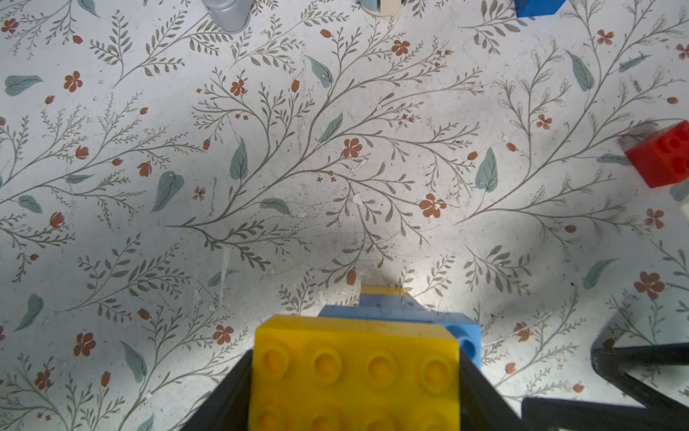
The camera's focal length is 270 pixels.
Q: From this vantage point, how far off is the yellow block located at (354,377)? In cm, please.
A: 7.9 cm
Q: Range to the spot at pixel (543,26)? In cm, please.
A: 21.7 cm
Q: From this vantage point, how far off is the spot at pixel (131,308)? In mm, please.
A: 208 mm
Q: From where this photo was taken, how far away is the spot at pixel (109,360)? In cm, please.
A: 20.4 cm
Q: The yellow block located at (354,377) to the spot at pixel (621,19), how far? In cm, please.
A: 33.0 cm
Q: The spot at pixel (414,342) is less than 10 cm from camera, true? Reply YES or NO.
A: YES
